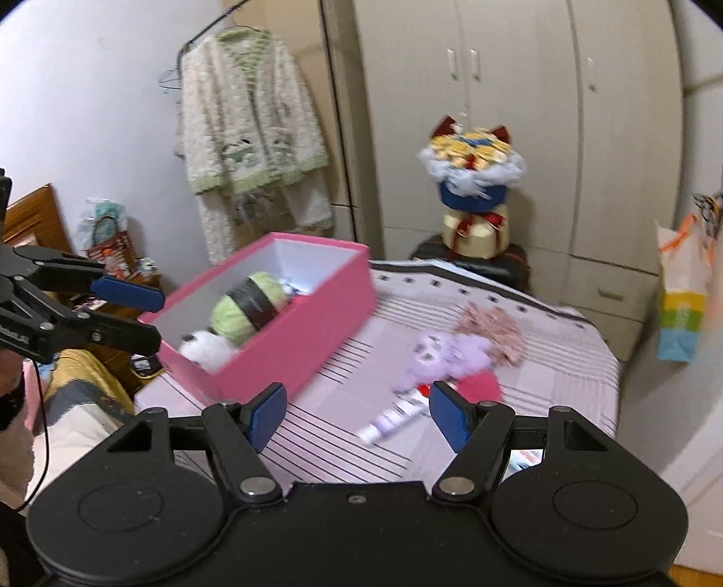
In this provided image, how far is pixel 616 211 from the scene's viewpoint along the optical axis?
77.2 cm

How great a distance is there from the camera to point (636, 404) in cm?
78.6

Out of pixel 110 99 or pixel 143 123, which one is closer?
pixel 110 99

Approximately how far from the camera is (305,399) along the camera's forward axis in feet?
1.342

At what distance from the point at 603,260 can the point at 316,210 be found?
1155 mm

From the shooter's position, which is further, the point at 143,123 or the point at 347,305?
the point at 143,123

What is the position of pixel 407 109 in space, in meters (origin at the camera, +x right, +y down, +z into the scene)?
(0.164, -0.672, 0.952)

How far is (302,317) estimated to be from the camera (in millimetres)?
387

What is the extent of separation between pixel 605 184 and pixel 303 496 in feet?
3.617

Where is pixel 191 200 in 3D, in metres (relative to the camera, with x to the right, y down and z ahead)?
(-0.868, -0.607, 1.560)

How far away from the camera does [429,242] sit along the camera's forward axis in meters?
1.060

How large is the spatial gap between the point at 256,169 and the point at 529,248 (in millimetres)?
977

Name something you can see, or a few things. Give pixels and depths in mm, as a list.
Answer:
- pink box (294, 348): 387 mm
- white plush (208, 350): 401 mm
- purple plush (445, 357): 384 mm
- tube (393, 418): 359 mm
- striped bed (565, 361): 403 mm

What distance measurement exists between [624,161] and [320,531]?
111.1 cm

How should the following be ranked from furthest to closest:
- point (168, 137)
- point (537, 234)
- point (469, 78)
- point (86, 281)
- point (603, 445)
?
point (168, 137), point (537, 234), point (469, 78), point (86, 281), point (603, 445)

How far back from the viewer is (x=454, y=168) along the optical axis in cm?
74.7

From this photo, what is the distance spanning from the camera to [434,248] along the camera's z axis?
101.2 centimetres

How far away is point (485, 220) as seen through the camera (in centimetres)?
84.9
